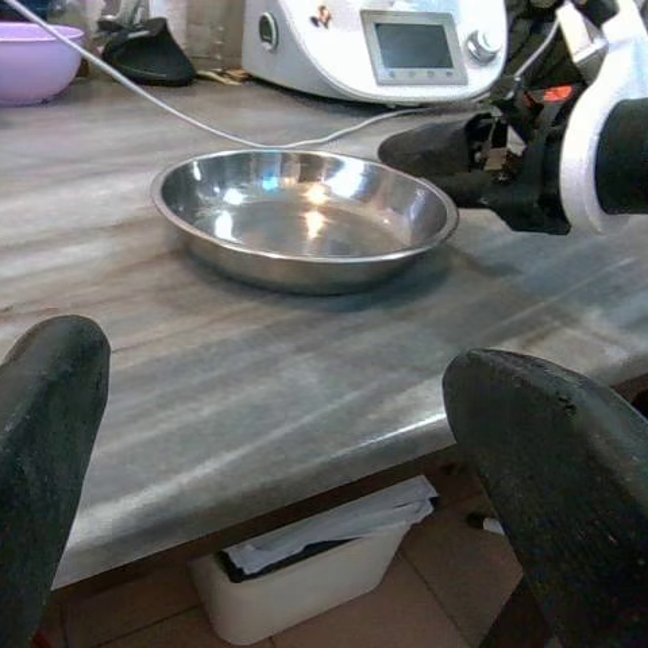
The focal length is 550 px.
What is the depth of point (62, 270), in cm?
26.3
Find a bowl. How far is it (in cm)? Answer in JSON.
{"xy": [293, 222], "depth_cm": 31.7}
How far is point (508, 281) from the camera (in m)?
0.273
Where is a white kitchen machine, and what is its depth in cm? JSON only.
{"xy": [359, 50], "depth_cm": 56.4}
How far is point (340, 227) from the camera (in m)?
0.313
